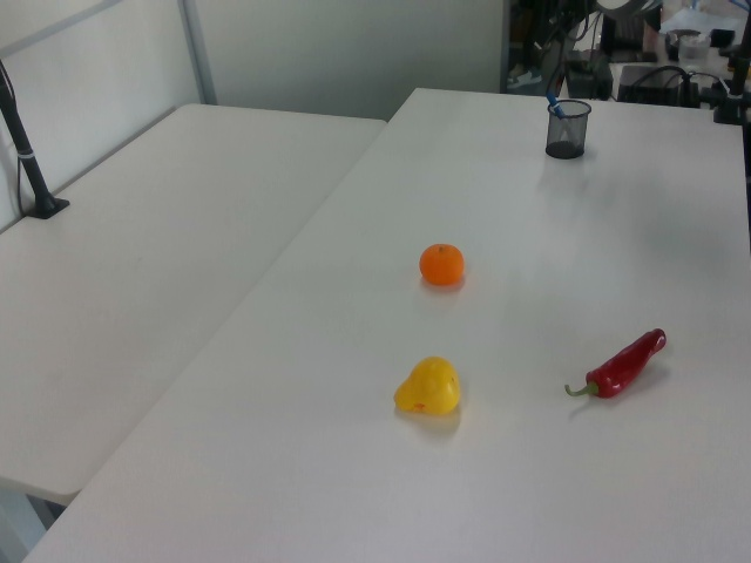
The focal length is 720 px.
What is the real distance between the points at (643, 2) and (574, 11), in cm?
21.9
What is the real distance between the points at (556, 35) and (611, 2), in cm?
23.9
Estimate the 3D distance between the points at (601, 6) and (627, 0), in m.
0.045
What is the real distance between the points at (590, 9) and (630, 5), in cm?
19.8
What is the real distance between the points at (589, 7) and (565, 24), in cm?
6.0
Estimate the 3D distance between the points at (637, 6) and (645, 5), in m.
0.013
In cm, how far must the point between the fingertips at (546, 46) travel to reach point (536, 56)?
4.1
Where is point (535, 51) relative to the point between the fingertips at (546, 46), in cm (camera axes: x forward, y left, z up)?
-3.6, 2.8, -2.1
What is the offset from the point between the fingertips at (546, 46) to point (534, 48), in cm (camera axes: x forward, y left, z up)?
-3.7, 3.1, -1.7
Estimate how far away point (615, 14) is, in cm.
107.7
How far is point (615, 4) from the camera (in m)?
1.060
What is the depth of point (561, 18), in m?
1.265
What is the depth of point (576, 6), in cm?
123.5
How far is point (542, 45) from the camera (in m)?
1.296
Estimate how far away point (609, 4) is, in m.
1.067
